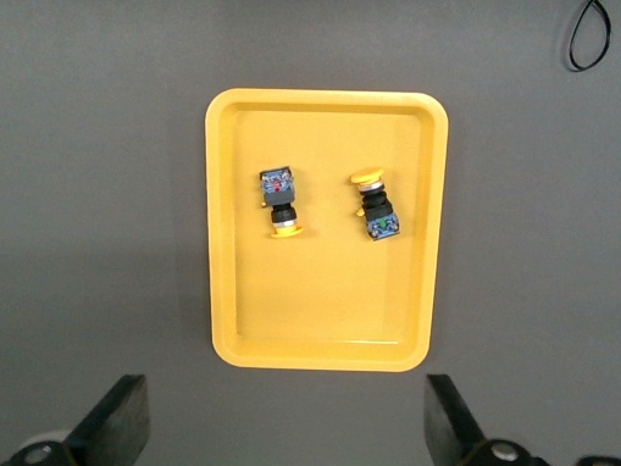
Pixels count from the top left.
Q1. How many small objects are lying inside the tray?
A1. Two small objects

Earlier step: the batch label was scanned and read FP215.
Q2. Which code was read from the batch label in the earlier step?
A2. The batch label read FP215.

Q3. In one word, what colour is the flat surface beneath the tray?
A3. Grey

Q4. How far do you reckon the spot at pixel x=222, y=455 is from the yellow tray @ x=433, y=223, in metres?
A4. 0.428

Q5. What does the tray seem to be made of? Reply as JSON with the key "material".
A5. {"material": "plastic"}

